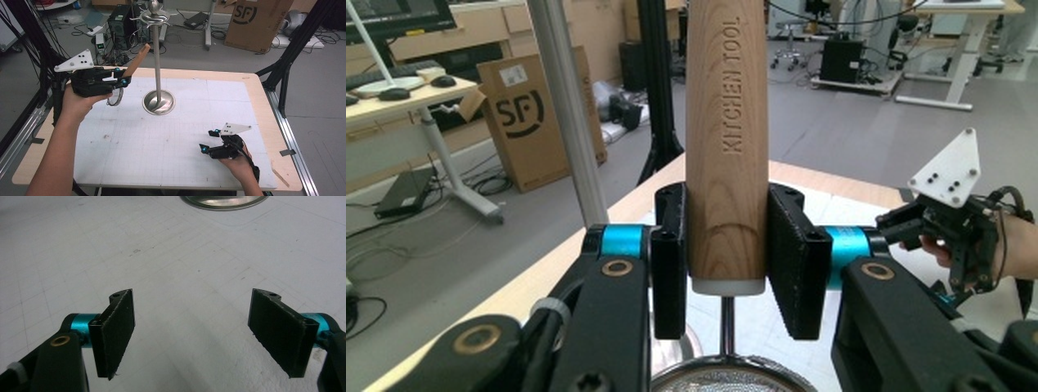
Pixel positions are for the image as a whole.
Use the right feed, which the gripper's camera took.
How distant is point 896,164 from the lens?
203.0 centimetres

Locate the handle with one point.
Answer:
(725,140)

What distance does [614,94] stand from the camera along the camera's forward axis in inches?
101.62

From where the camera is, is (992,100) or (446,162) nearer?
(446,162)

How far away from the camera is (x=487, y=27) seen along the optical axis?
2.29 metres

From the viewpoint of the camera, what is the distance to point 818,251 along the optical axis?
0.233 feet

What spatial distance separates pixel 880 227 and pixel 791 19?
4505 mm

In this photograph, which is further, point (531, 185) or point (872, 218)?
point (531, 185)

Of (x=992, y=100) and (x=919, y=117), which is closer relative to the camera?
(x=919, y=117)

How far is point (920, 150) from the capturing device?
2166 mm

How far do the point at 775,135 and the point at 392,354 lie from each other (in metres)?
2.23

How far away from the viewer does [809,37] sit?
4218mm

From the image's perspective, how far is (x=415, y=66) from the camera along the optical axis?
1483 millimetres

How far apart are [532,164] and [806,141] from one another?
1.69 m

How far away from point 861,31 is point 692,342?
11.490 ft

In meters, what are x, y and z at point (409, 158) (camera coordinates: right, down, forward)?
(-1.275, -0.170, 1.585)

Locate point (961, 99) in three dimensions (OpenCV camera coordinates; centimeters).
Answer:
(229.6, -81.4, 295.8)

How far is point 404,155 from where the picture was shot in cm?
156.5
